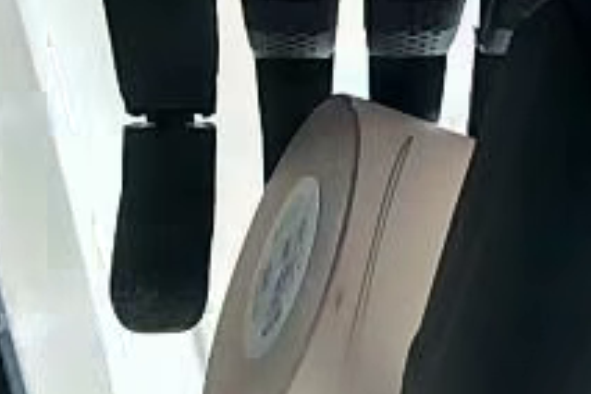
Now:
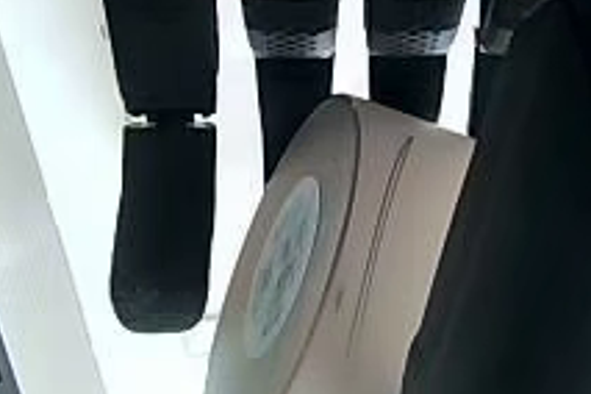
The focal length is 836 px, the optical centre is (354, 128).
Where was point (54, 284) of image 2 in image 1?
[88, 363]
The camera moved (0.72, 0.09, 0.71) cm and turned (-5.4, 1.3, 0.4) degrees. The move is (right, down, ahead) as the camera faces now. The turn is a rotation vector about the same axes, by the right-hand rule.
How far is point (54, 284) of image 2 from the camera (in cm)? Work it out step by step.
Same point in image 1: (88, 363)
Lens distortion: small
Corrected for the turn = (88, 363) rotated by (5.4, -1.3, -0.4) degrees = (74, 283)
Disparity in x = 74 - 54 = 20 px
Pixels from centre = 74 - 354 = -280 px
Depth = (focal length * move right - pixels from centre * move ahead) / disparity = (836 * 0.72 - (-280) * 0.71) / 20 = (601.92 - (-198.8)) / 20 = 800.72 / 20 = 40.0 cm
